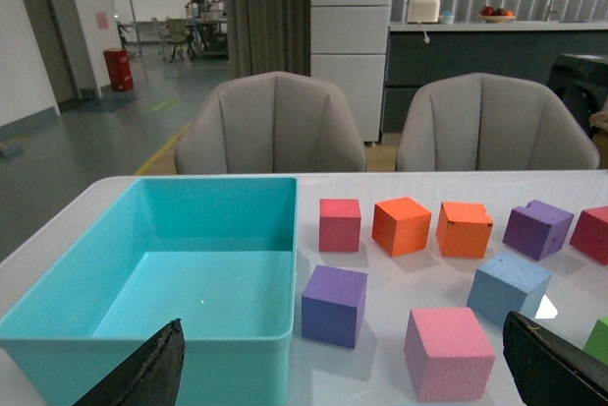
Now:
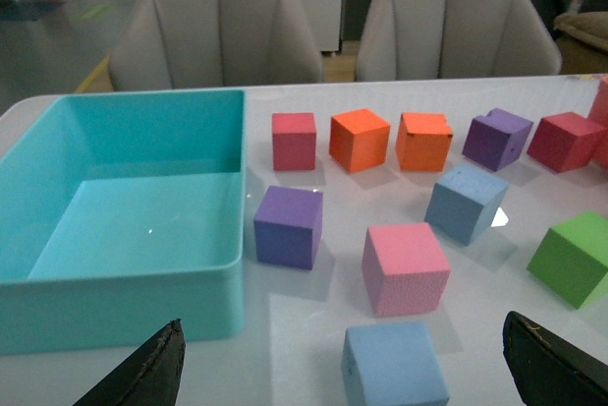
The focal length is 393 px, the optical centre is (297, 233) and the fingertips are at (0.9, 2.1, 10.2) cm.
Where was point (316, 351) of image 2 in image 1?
out of view
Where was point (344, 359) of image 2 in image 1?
out of view
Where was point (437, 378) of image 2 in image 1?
out of view
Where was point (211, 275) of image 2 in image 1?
[260, 346]
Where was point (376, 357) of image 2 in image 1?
out of view
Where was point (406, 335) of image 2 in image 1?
out of view
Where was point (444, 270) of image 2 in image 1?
[488, 357]
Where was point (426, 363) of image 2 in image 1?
out of view
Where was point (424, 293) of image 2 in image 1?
[469, 379]
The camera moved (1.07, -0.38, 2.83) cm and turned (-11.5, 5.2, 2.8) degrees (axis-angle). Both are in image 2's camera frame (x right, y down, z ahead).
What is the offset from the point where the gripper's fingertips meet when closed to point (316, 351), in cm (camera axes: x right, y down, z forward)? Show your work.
Same point in image 1: out of view, so can't triangulate
Estimated depth: about 34.4 cm
Right of the camera = (x - centre x) * depth / focal length = (316 - 297) * 34.4 / 393 = 1.7 cm
Down from the camera = (y - centre y) * depth / focal length = (351 - 233) * 34.4 / 393 = 10.3 cm
From the fingertips = (right, down, depth) - fingertips = (1.7, 10.3, 34.4) - (0.9, 2.1, 10.2) = (0.8, 8.2, 24.2) cm
If I closed now, would that point be between the fingertips? no
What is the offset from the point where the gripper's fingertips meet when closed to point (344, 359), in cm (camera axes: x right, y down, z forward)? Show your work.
Same point in image 1: out of view, so can't triangulate
Estimated depth: about 30.5 cm
Right of the camera = (x - centre x) * depth / focal length = (344 - 297) * 30.5 / 393 = 3.6 cm
Down from the camera = (y - centre y) * depth / focal length = (359 - 233) * 30.5 / 393 = 9.8 cm
From the fingertips = (right, down, depth) - fingertips = (3.6, 9.8, 30.5) - (0.9, 2.1, 10.2) = (2.7, 7.7, 20.3) cm
If I closed now, would that point be between the fingertips? no
